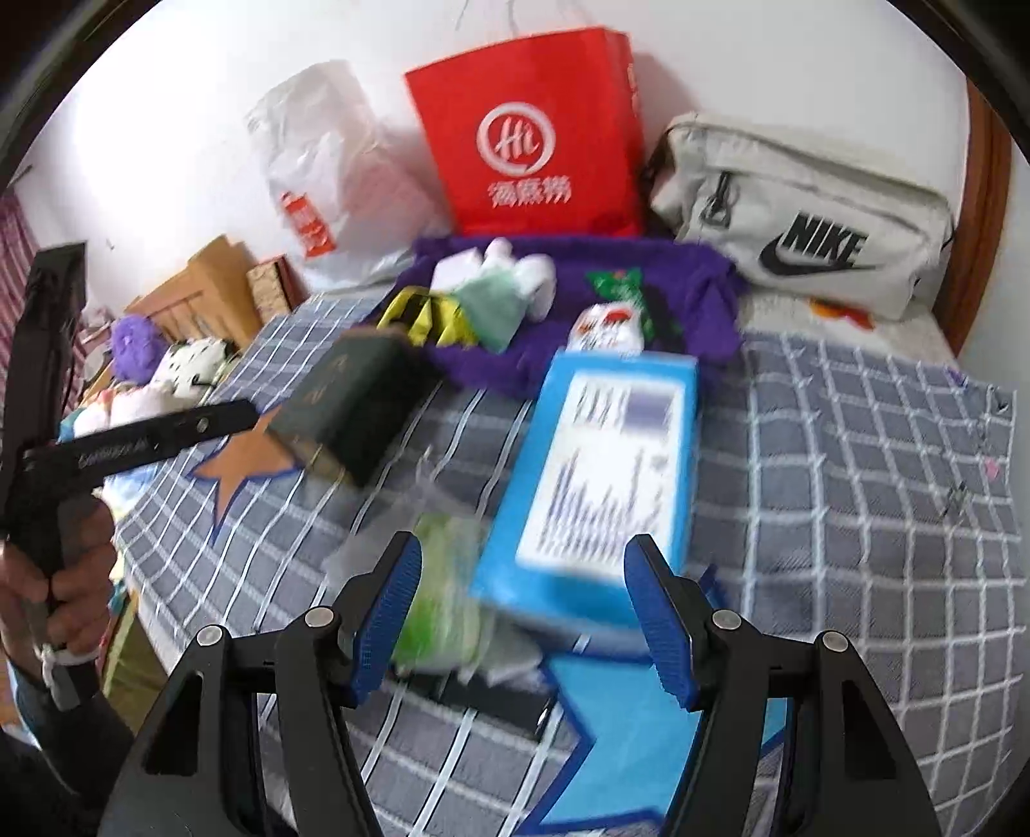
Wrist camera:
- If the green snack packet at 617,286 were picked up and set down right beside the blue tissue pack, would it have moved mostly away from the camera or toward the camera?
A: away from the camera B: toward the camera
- B: toward the camera
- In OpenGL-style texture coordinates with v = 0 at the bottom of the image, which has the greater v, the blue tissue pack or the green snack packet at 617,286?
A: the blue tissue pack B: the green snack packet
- B: the green snack packet
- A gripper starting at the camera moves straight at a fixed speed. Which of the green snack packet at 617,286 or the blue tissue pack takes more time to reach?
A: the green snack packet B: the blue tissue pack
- A: the green snack packet
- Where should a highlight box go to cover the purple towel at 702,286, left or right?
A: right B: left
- A: right
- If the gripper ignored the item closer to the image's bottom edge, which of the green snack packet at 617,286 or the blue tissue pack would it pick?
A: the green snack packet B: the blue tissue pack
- A: the green snack packet
